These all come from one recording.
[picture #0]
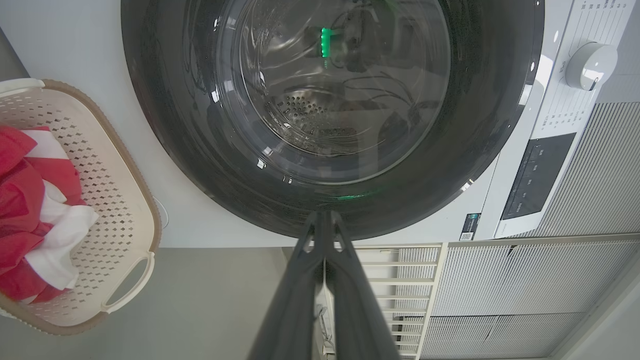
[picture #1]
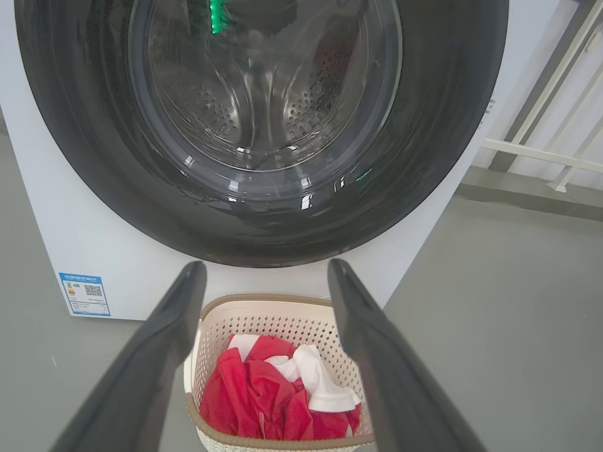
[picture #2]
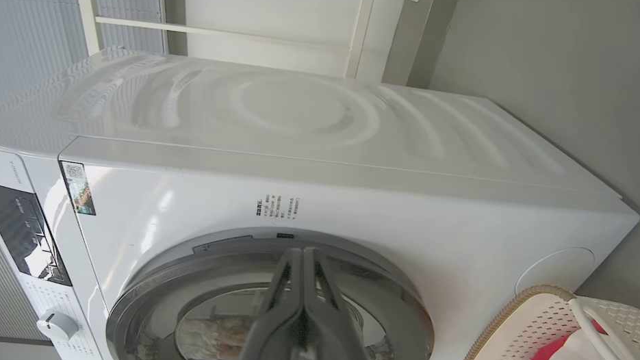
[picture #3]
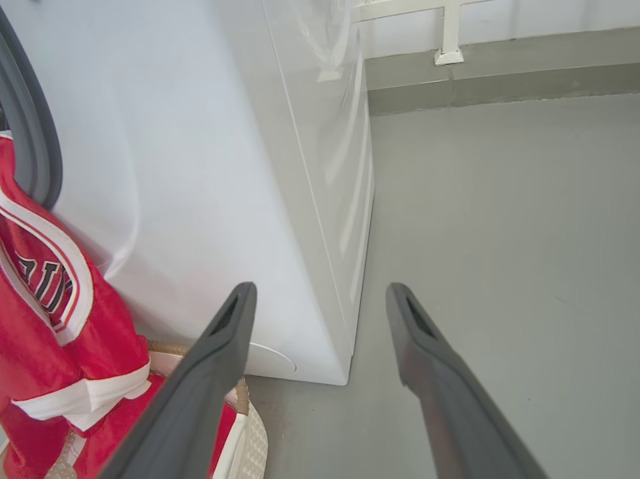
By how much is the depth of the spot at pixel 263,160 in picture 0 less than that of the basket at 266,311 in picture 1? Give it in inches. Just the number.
5.8
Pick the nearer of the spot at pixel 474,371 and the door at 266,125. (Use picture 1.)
door at 266,125
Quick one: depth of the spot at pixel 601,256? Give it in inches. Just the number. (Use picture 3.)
18.8
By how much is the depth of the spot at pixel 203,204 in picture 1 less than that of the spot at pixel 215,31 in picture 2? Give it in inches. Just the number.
26.9
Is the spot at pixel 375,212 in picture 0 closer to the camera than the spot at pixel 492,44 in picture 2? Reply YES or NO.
YES
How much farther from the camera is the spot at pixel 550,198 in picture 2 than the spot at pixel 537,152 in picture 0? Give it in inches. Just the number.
2.2
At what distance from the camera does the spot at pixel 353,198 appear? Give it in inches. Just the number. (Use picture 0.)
15.3
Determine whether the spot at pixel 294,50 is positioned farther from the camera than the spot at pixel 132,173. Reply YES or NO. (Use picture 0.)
NO
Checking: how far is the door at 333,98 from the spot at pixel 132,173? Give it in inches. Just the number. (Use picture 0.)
13.5
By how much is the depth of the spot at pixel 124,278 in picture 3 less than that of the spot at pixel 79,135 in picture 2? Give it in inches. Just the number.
2.9
